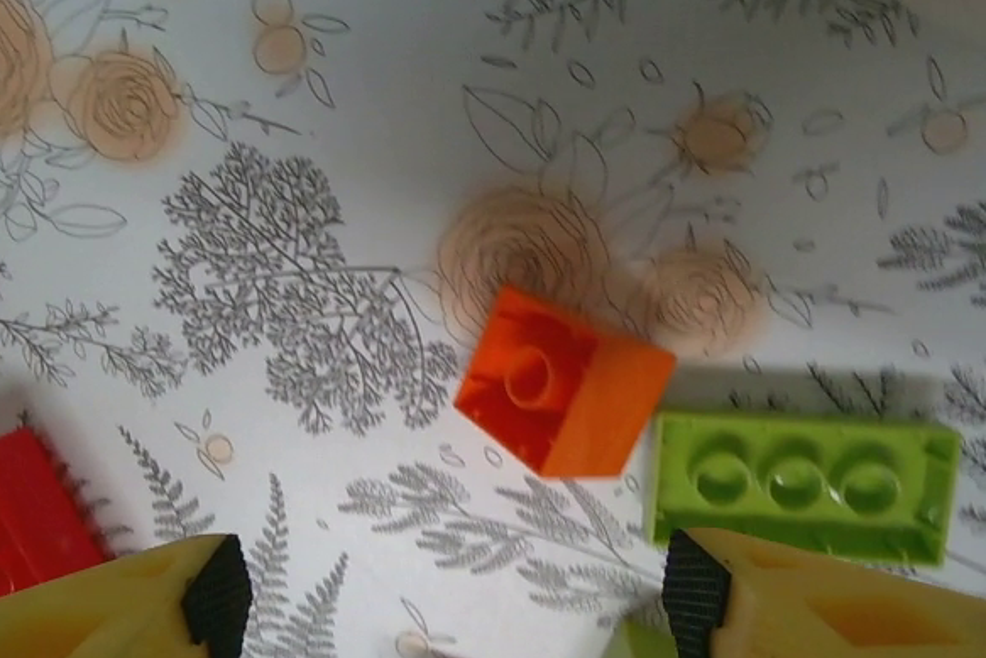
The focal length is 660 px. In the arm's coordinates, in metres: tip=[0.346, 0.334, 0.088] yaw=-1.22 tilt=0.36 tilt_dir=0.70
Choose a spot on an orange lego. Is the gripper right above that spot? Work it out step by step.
Orange lego: at (567, 391)
Spot straight below the gripper: (484, 448)
Offset right in the image ≈ 0.018 m
Offset up in the image ≈ 0.015 m
Image right, in the arm's axes = (cos(yaw), sin(yaw)) = (cos(-1.22), sin(-1.22)) = (0.344, -0.939)
Image up, in the arm's axes = (-sin(yaw), cos(yaw)) = (0.939, 0.344)
Move = offset right × image right + offset up × image up = 0.018 × (0.344, -0.939) + 0.015 × (0.939, 0.344) = (0.020, -0.012) m
Target = tip + move = (0.346, 0.334) + (0.020, -0.012) = (0.366, 0.322) m
Distance to move = √(0.020² + (-0.012)²) = 0.023 m
Lined up (within 0.02 m)? 0.023 ≥ 0.02, so no
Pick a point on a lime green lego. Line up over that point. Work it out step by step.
Lime green lego: at (856, 489)
Spot straight below the gripper: (484, 448)
Offset right in the image ≈ 0.083 m
Offset up in the image ≈ -0.011 m
Image right, in the arm's axes = (cos(yaw), sin(yaw)) = (cos(-1.22), sin(-1.22)) = (0.344, -0.939)
Image up, in the arm's axes = (-sin(yaw), cos(yaw)) = (0.939, 0.344)
Move = offset right × image right + offset up × image up = 0.083 × (0.344, -0.939) + (-0.011) × (0.939, 0.344) = (0.018, -0.082) m
Target = tip + move = (0.346, 0.334) + (0.018, -0.082) = (0.364, 0.252) m
Distance to move = √(0.018² + (-0.082)²) = 0.084 m
Lined up to begin with (within 0.02 m)? 0.084 ≥ 0.02, so no
